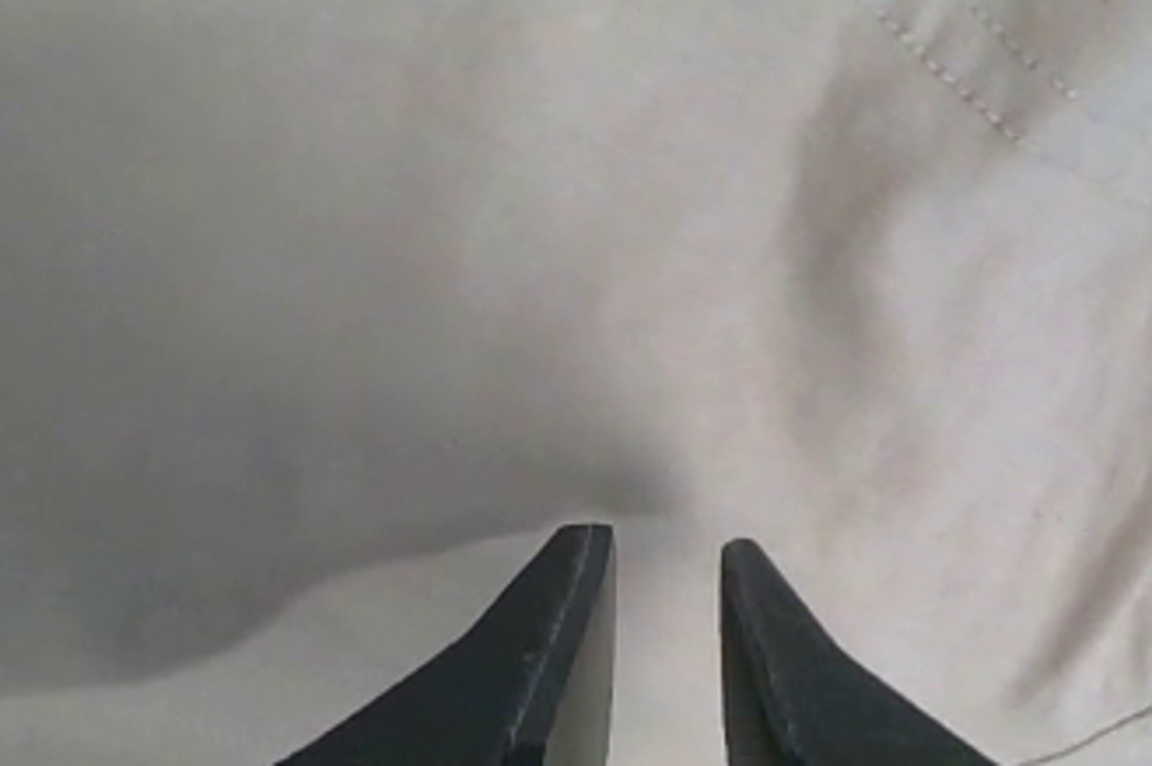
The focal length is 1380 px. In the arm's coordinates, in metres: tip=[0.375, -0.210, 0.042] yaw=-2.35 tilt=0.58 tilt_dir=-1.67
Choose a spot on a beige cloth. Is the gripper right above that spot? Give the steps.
Beige cloth: pixel (691, 47)
Spot straight below the gripper: (605, 497)
Offset right in the image ≈ 0.013 m
Offset up in the image ≈ 0.049 m
Image right, in the arm's axes = (cos(yaw), sin(yaw)) = (cos(-2.35), sin(-2.35)) = (-0.703, -0.711)
Image up, in the arm's axes = (-sin(yaw), cos(yaw)) = (0.711, -0.703)
Move = offset right · image right + offset up · image up = 0.013 · (-0.703, -0.711) + 0.049 · (0.711, -0.703) = (0.026, -0.044) m
Target = tip + move = (0.375, -0.210) + (0.026, -0.044) = (0.401, -0.254) m
Distance to move = √(0.026² + (-0.044)²) = 0.051 m
Lined up (within 0.02 m)? 0.051 ≥ 0.02, so no
